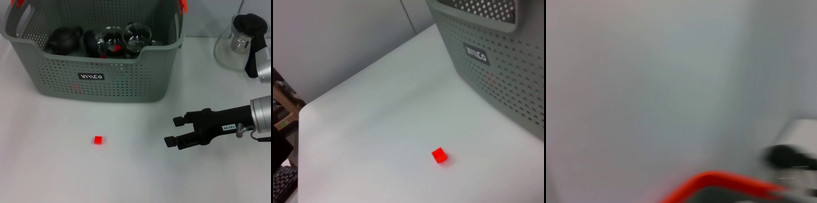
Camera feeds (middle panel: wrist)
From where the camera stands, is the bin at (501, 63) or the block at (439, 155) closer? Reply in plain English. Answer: In this photo, of the bin at (501, 63) and the block at (439, 155), the one closer to the camera is the bin.
